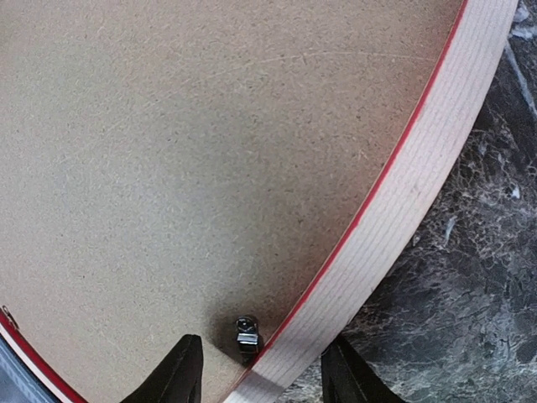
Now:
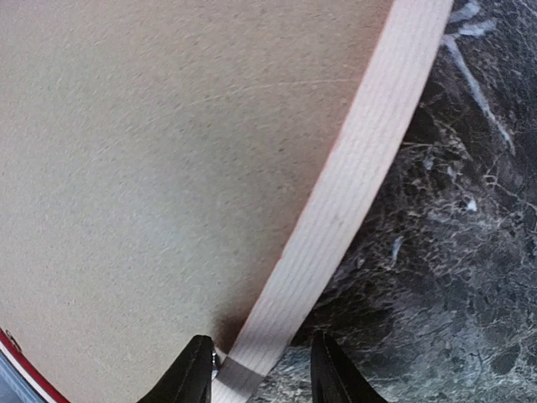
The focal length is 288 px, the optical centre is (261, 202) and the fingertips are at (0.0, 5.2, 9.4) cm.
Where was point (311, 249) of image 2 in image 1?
[388, 218]
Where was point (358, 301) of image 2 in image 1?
[409, 280]
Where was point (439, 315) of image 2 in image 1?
[479, 298]
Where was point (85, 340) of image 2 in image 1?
[99, 318]
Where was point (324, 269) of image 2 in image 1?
[397, 241]
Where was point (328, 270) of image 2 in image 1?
[401, 243]
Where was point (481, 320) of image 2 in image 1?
[514, 305]
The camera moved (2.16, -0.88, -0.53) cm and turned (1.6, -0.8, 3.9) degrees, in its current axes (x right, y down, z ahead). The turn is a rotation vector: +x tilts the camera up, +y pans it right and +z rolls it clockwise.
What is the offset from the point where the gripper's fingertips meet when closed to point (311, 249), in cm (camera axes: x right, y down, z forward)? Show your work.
In image 1: (388, 218)
Lens distortion: too large to triangulate
Estimated depth ~ 8.0 cm
Right of the camera = (x - centre x) * depth / focal length = (311 - 261) * 8.0 / 288 = 1.4 cm
Down from the camera = (y - centre y) * depth / focal length = (249 - 202) * 8.0 / 288 = 1.3 cm
Offset = (right, down, depth) - fingertips = (1.4, 1.3, 8.0) - (0.0, 5.2, 9.4) = (1.4, -3.9, -1.4) cm
Between the fingers? no
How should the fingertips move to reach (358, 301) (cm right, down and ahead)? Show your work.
In image 1: (409, 280)
Lens distortion: too large to triangulate
Estimated depth ~ 9.6 cm
Right of the camera ~ 3.5 cm
Down from the camera ~ 3.6 cm
Offset = (right, down, depth) - fingertips = (3.5, 3.6, 9.6) - (0.0, 5.2, 9.4) = (3.5, -1.6, 0.2) cm
Between the fingers? maybe
